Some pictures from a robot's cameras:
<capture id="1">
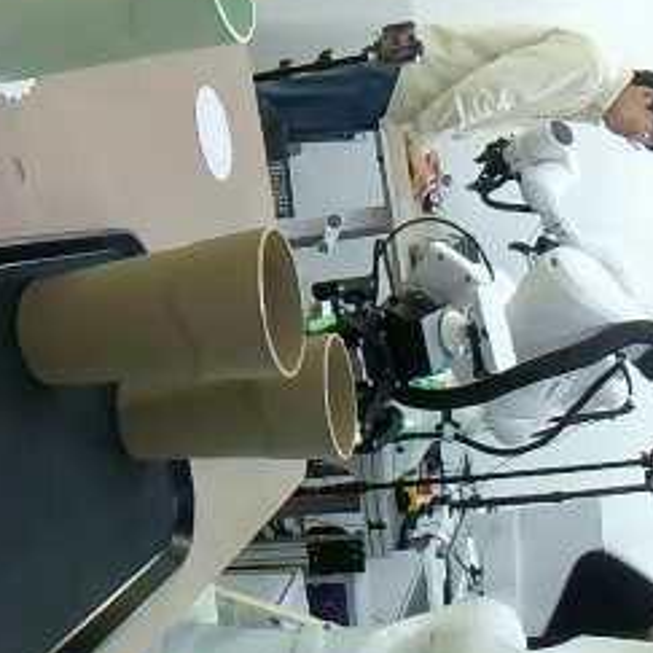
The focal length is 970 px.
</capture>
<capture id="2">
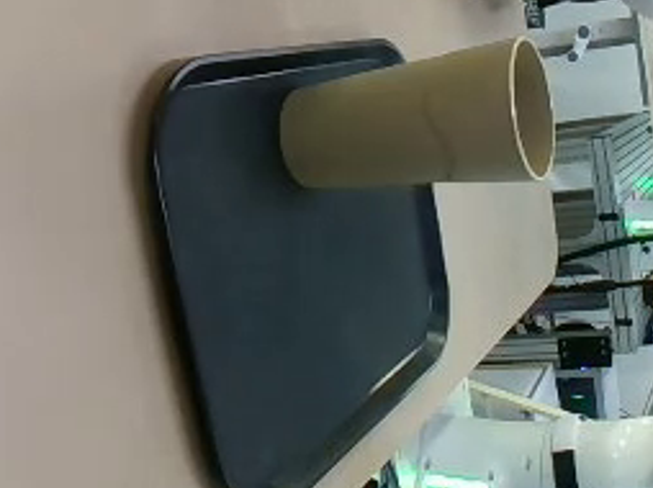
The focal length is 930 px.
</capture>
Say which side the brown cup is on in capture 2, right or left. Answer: right
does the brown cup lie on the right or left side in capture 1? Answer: left
